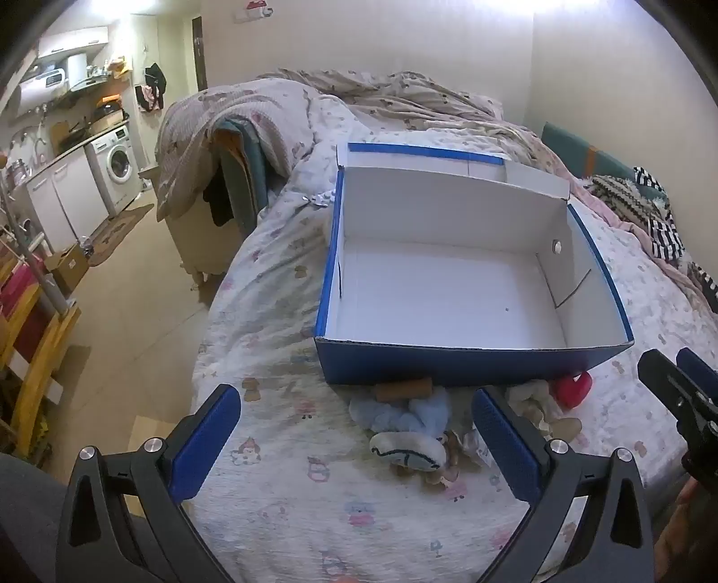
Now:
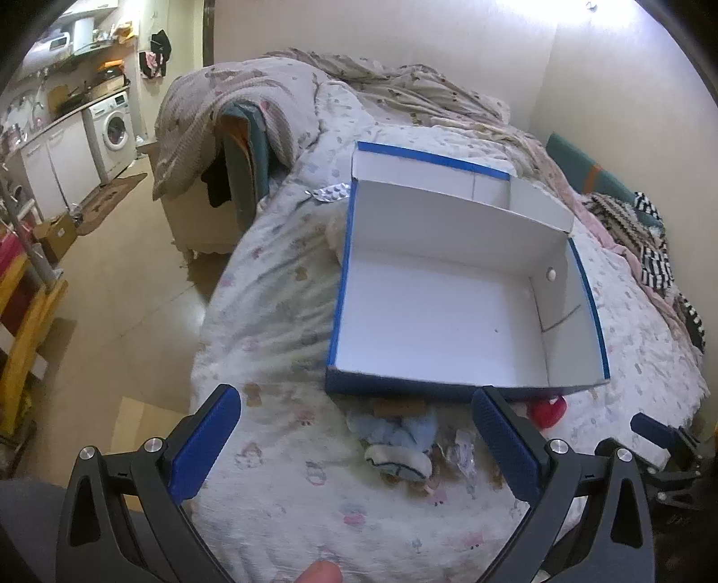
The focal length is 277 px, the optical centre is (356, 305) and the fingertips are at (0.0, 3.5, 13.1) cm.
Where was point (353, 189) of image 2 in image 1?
[340, 176]
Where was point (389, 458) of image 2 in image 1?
[395, 445]
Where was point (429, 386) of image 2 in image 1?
[427, 353]
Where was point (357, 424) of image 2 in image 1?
[359, 410]
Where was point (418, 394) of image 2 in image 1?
[421, 371]
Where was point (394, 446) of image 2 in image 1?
[401, 432]
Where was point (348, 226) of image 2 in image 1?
[335, 208]
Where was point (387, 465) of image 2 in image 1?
[394, 454]
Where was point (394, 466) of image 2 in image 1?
[401, 454]
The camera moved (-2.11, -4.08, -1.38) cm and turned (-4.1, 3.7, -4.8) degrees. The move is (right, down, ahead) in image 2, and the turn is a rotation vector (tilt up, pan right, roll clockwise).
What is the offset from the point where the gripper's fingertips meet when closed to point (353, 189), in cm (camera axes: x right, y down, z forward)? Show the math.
Same point in image 1: (340, 176)
Lens distortion: too large to triangulate
Depth by eye ≈ 30.1 cm
Right of the camera ≈ -0.3 cm
Down from the camera ≈ -13.4 cm
From the fingertips = (right, down, depth) − fingertips = (-0.3, -13.4, 30.1) − (0.0, 3.5, 13.1) = (-0.3, -16.9, 17.0) cm
Between the fingers? no
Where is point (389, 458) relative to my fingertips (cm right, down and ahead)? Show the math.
Same point in image 1: (395, 445)
Lens distortion: too large to triangulate
Depth by eye ≈ 23.0 cm
Right of the camera ≈ 3.1 cm
Down from the camera ≈ 14.4 cm
From the fingertips = (right, down, depth) − fingertips = (3.1, 14.4, 23.0) − (0.0, 3.5, 13.1) = (3.1, 10.9, 9.9) cm
Between the fingers? no
